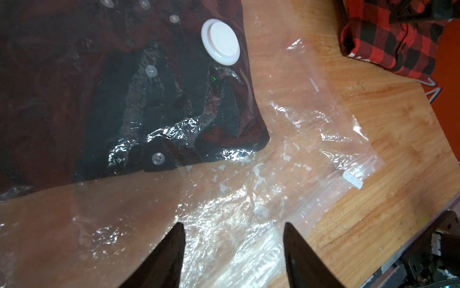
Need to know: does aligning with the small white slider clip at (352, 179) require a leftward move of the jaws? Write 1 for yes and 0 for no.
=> 0
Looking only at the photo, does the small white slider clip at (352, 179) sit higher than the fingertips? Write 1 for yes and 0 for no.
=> 1
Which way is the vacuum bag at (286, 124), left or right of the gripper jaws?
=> right
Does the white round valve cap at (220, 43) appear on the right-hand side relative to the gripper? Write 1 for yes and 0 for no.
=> 0
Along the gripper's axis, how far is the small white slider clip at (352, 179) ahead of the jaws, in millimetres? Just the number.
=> 151
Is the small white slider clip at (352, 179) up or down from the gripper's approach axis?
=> down
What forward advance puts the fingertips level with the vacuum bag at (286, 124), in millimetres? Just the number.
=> 172
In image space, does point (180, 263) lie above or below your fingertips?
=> below
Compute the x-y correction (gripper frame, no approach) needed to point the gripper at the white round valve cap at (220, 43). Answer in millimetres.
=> left 12, then up 97
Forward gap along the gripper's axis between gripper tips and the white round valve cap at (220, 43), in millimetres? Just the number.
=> 146
